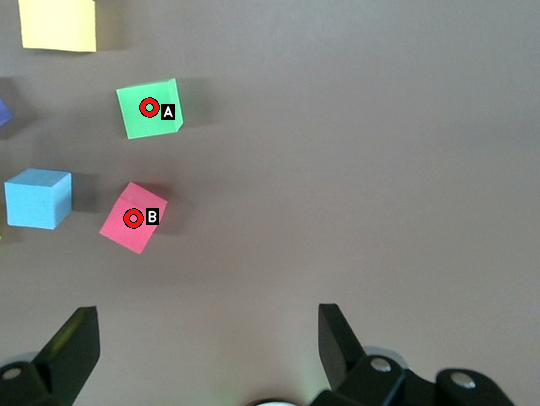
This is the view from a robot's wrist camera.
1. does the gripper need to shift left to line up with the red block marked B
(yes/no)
Yes
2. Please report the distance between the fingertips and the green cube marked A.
32.0 cm
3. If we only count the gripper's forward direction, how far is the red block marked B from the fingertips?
31.5 cm
